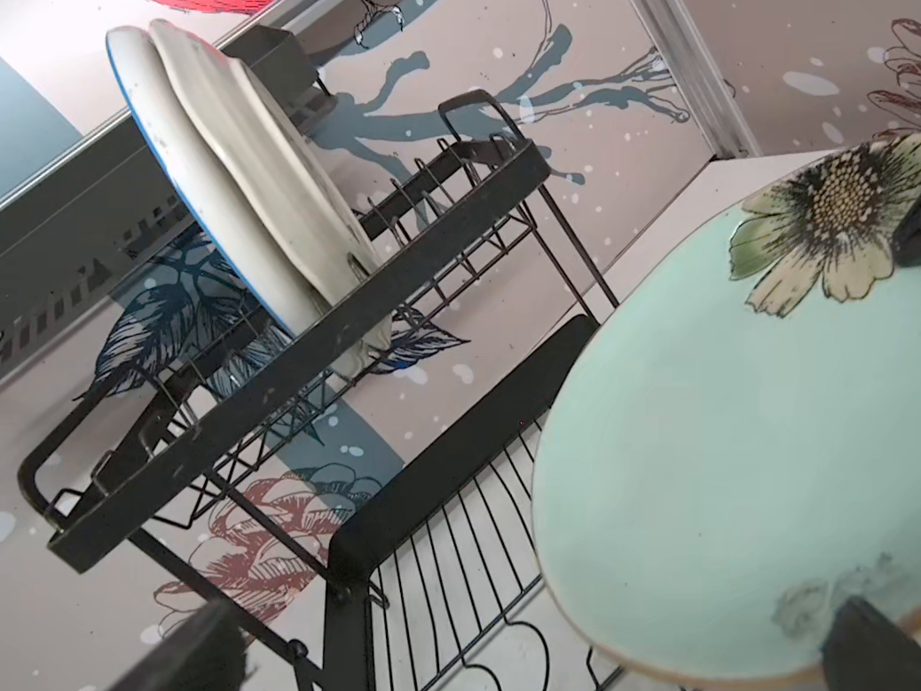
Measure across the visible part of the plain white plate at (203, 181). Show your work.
Physical span ≈ 14.5 cm
Opposite edges: (110, 32), (305, 328)
Apparent span = √((305 - 110)² + (328 - 32)²) = 354 px
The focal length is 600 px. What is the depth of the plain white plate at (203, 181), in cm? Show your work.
Distance = focal length · physical span / apparent span = 600 · 14.5 / 354 = 24.6 cm
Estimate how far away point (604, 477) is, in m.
0.222
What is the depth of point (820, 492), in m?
0.180
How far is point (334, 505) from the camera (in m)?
0.661
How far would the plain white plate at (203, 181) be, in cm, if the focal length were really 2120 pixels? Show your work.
Distance = focal length · physical span / apparent span = 2120 · 14.5 / 354 = 86.8 cm
